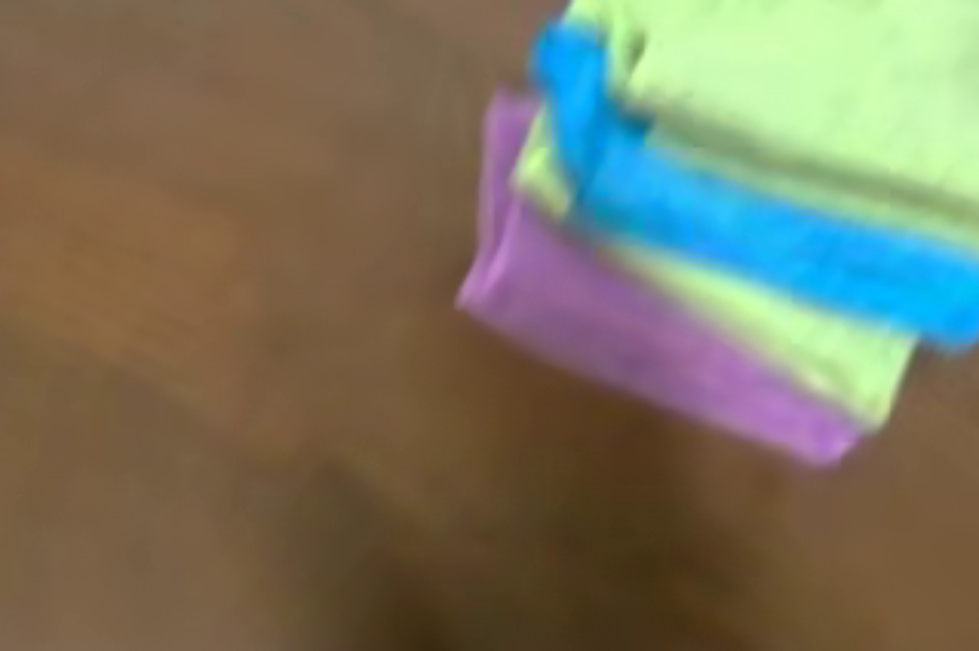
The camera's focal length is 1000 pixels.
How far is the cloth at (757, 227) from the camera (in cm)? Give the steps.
Actual size ~ 16.5 cm
Edges: (551, 107), (962, 347)
Size in pixels = sqrt((962 - 551)**2 + (347 - 107)**2) = 476 px
Depth = focal length * actual size / size in pixels = 1000 * 16.5 / 476 = 34.7 cm
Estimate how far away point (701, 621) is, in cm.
34.5
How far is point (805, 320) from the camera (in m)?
0.34
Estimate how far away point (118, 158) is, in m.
0.41
